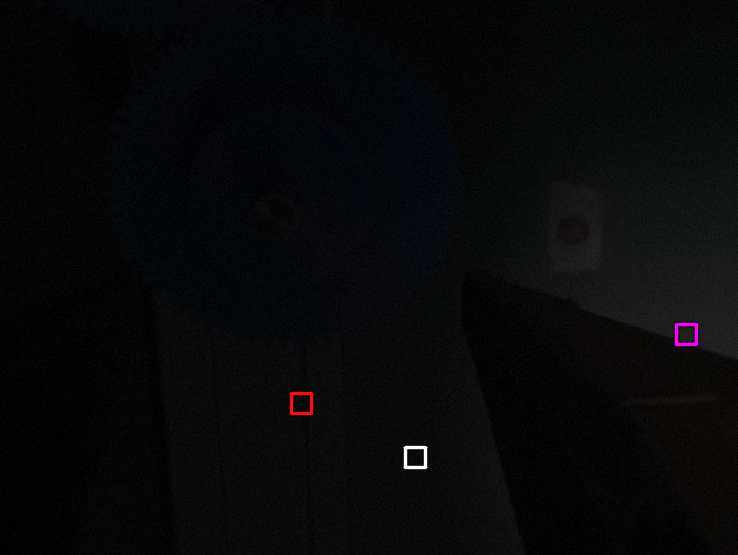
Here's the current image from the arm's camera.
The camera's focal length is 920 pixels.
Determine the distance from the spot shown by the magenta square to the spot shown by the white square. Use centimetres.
Roughly 11.1 centimeters
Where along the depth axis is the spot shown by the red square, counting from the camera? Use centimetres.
Roughly 32.0 centimeters
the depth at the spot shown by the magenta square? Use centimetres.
Roughly 34.4 centimeters
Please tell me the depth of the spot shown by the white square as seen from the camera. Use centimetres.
Roughly 35.9 centimeters
